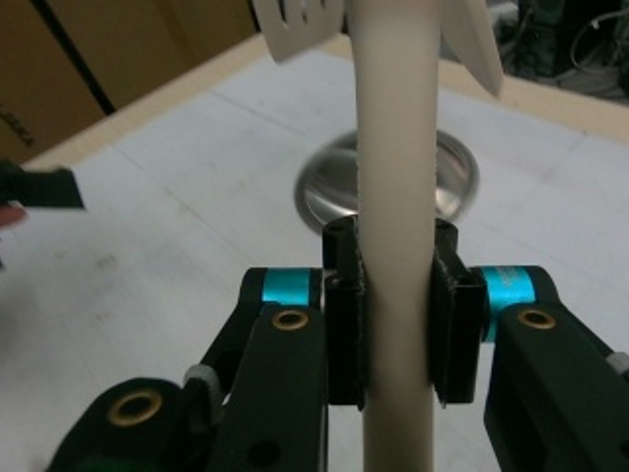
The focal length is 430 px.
sensor-to-surface at <388, 124> distance ... 7.5 centimetres
sensor-to-surface at <177, 205> distance ... 38.1 centimetres
sensor-to-surface at <116, 130> distance ... 53.5 centimetres
sensor-to-surface at <270, 207> distance ... 35.2 centimetres
sensor-to-cream slotted spoon @ <400, 177> distance ... 7.6 centimetres
sensor-to-surface at <209, 337> distance ... 28.1 centimetres
camera depth of the surface at <252, 26> ... 198.9 centimetres
the cream slotted spoon @ <400, 177> to the surface at <270, 207> dist ... 28.1 centimetres
